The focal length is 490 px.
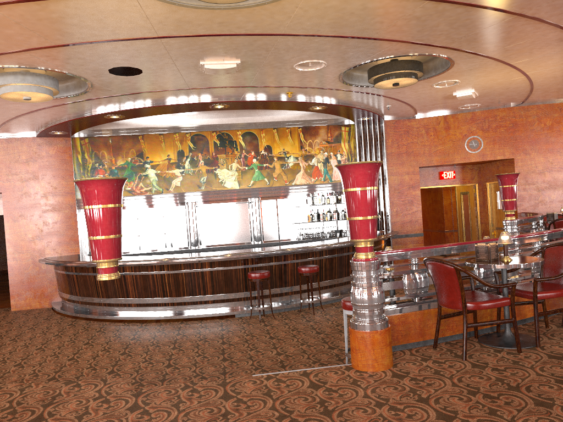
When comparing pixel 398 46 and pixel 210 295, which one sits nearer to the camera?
pixel 398 46

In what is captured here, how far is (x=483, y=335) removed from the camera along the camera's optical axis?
4.50 metres

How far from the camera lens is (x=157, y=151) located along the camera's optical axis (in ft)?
35.1

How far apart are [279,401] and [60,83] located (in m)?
6.04

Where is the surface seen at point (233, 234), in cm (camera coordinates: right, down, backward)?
(-110, 38, -1113)

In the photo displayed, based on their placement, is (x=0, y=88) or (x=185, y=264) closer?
(x=0, y=88)

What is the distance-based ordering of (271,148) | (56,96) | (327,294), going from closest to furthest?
(56,96) → (327,294) → (271,148)

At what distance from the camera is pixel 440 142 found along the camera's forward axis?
11.0 meters

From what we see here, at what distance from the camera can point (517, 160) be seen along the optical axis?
10.5 metres

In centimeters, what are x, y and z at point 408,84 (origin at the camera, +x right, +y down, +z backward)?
(190, -200, -730)

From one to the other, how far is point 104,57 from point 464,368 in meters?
4.98

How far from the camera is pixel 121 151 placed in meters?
10.6

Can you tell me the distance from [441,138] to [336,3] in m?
7.12

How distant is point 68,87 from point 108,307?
147 inches

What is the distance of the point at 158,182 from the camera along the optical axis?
10700mm

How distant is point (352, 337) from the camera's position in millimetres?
3858

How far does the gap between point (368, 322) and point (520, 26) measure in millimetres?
4069

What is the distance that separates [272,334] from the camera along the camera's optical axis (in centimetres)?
669

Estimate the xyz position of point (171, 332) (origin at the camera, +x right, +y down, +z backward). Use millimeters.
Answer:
(-1634, 1697, -7228)

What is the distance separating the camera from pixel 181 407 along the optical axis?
131 inches

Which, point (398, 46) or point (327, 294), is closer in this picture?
point (398, 46)

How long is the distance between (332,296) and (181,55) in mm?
4848

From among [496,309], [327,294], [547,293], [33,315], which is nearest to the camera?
[547,293]
